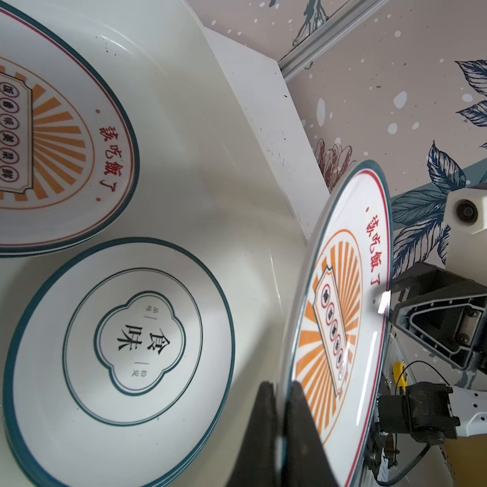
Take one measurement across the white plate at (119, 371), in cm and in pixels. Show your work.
True span: about 17.9 cm
Edges: (7, 362), (233, 362)
Apparent span = 233 - 7 = 226 px
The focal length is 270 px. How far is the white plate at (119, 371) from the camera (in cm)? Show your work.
Depth = focal length * true span / apparent span = 270 * 17.9 / 226 = 21.4 cm
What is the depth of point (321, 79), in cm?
74.0
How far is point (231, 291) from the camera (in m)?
0.352
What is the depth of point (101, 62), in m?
0.294
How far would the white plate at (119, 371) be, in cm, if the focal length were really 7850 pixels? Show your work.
Depth = focal length * true span / apparent span = 7850 * 17.9 / 226 = 621.7 cm
